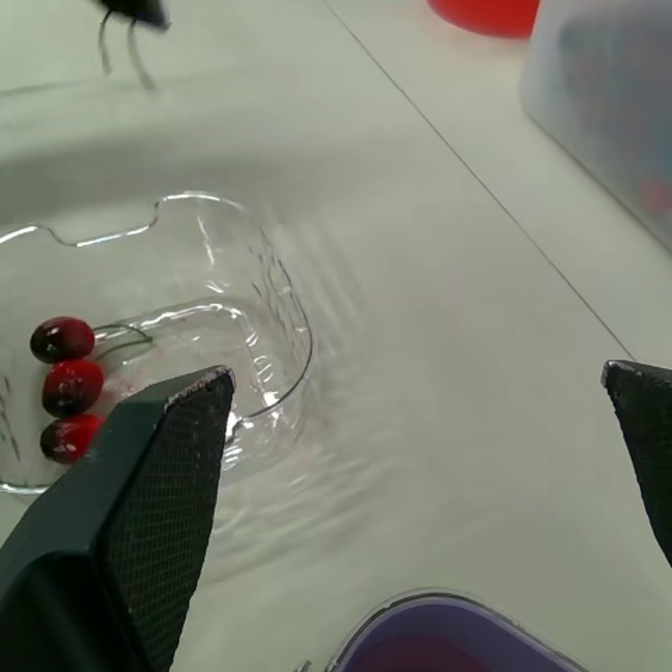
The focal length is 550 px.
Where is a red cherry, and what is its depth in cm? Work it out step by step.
Position in the image: (73, 384)
Opposite edges: (72, 361), (72, 415)
Apparent span = 415 - 361 = 54 px
True span ≈ 2.9 cm
Distance from the camera = focal length × true span / apparent span = 550 × 2.9 / 54 = 29.5 cm
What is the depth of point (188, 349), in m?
0.34
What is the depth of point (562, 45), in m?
0.44
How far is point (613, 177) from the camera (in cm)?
44.3
